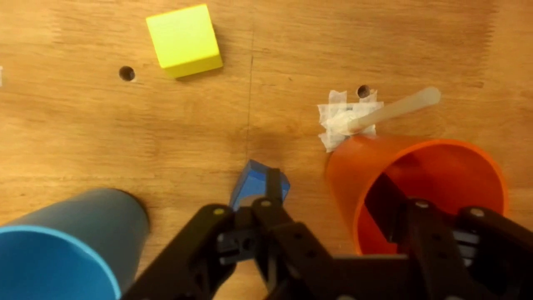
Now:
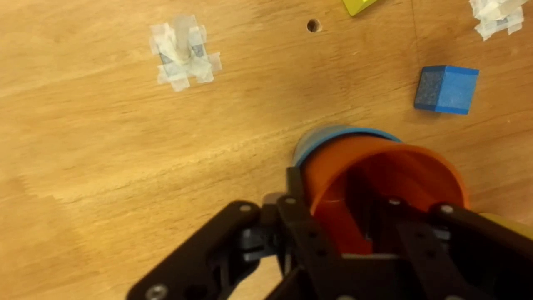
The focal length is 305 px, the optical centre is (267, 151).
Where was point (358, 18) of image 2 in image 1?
[183, 82]
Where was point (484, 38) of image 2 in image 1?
[328, 150]
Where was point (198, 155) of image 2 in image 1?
out of view
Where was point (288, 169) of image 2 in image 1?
moved
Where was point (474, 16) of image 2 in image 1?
[321, 122]
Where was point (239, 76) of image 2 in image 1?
[22, 100]
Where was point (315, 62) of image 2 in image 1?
[121, 114]
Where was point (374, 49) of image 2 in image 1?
[196, 122]
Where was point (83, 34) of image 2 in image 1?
out of view
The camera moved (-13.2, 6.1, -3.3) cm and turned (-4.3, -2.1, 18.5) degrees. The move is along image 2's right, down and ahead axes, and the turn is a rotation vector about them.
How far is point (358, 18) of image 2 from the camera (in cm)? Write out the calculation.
In image 1: (183, 82)
Lens distortion: small
With the camera's turn undone = (183, 82) rotated by (4.3, 2.1, -18.5) degrees = (172, 88)
Shift in x = 172 − 358 = -186 px
Pixels from centre = 172 − 267 = -95 px
Depth = (focal length × move right − pixels from centre × move ahead) / shift = (305 × (-13.2) − (-95) × (-3.3)) / (-186) = (-4026 − 313.5) / (-186) = -4339.5 / (-186) = 23.3 cm
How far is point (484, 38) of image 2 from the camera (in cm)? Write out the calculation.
In image 1: (328, 150)
Lens distortion: small
With the camera's turn undone = (328, 150) rotated by (4.3, 2.1, -18.5) degrees = (333, 106)
Shift in x = 333 − 484 = -151 px
Pixels from centre = 333 − 267 = 66 px
Depth = (focal length × move right − pixels from centre × move ahead) / shift = (305 × (-13.2) − 66 × (-3.3)) / (-151) = (-4026 − (-217.8)) / (-151) = -3808.2 / (-151) = 25.2 cm
